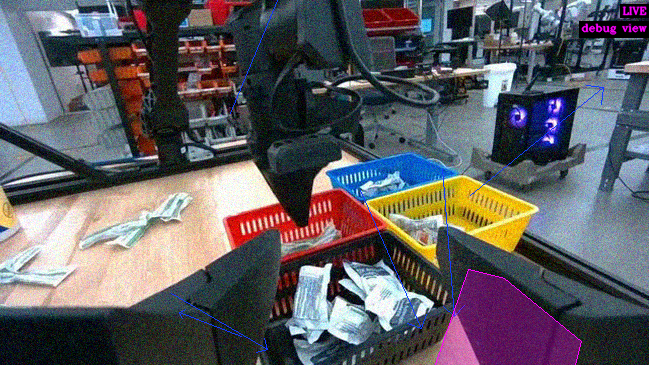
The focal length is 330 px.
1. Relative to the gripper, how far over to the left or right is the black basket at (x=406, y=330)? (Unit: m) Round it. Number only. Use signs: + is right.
0.05
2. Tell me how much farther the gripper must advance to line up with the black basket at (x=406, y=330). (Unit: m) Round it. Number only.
0.09
